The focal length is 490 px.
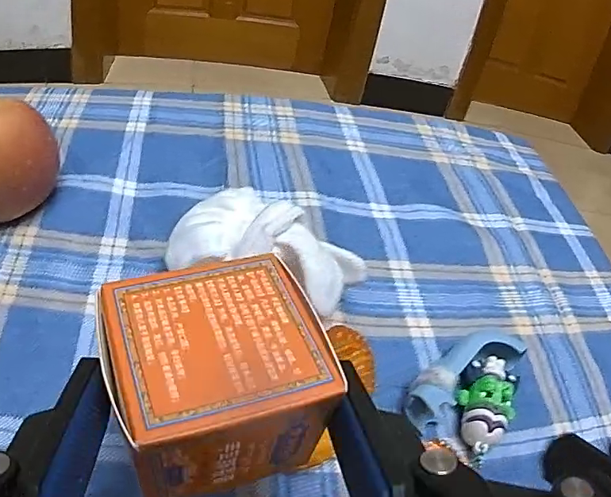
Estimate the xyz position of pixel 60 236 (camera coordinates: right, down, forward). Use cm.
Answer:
(-12.2, -0.6, 22.2)

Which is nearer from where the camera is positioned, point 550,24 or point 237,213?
point 237,213

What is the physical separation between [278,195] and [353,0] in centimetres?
142.7

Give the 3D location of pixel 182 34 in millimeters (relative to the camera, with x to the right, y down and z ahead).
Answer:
(-420, -769, 1589)

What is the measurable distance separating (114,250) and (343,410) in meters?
0.164

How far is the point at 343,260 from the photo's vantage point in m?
0.212

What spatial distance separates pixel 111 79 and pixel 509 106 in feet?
5.500

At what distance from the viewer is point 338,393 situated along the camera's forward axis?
0.328ft

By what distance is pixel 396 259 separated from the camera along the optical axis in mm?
265

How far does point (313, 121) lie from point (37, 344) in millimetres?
250

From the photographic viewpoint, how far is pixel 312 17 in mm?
1626

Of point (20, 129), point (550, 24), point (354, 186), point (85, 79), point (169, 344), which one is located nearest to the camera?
point (169, 344)

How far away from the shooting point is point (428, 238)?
0.282 metres

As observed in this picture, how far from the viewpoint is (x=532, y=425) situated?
0.671 ft

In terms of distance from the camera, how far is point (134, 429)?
0.086 meters

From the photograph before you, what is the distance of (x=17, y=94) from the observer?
1.025 ft

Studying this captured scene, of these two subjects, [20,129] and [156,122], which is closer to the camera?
[20,129]

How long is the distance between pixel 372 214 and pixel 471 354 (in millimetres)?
111

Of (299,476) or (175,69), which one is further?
(175,69)

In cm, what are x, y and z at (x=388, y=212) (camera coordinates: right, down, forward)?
(5.1, -2.2, 29.3)

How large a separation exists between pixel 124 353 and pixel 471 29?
1.749 meters

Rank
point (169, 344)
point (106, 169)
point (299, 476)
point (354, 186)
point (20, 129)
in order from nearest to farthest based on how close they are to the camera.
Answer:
point (169, 344) < point (299, 476) < point (20, 129) < point (106, 169) < point (354, 186)

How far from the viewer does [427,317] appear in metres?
0.239
